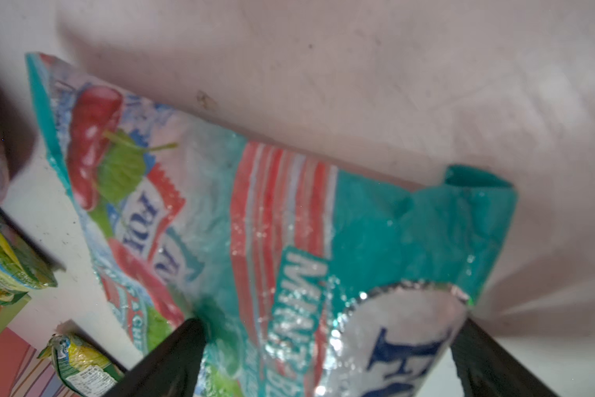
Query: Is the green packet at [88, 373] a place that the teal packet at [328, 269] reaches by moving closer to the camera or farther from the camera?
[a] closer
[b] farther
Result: b
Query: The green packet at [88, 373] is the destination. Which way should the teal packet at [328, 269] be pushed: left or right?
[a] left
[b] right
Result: a
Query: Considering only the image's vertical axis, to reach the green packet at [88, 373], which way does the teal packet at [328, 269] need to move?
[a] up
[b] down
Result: b
